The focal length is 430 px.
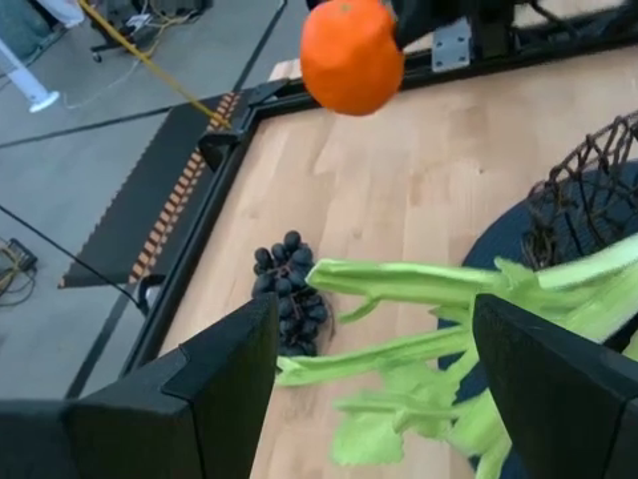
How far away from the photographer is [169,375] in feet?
0.22

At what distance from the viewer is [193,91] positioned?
10.155 feet

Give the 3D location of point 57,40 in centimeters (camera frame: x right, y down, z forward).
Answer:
(-317.1, -241.5, 532.8)

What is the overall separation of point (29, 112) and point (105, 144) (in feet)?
5.35

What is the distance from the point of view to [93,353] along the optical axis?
5.747 feet

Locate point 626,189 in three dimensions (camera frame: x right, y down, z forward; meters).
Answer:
(0.227, -0.037, 0.306)

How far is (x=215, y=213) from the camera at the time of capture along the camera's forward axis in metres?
0.57

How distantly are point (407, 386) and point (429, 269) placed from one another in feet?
0.18

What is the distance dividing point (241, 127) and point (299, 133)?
0.10 m

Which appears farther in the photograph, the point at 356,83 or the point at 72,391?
the point at 72,391

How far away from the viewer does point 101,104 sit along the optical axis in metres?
3.54

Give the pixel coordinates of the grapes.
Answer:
(285,288)

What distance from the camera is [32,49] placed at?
15.927ft

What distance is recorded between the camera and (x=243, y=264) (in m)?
0.50

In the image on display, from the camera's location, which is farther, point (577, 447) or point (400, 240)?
point (400, 240)

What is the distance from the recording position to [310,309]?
0.40m

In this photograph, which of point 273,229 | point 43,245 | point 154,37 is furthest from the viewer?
point 154,37

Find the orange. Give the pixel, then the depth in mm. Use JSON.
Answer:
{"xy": [352, 56], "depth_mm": 268}

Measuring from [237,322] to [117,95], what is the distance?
4.01 meters
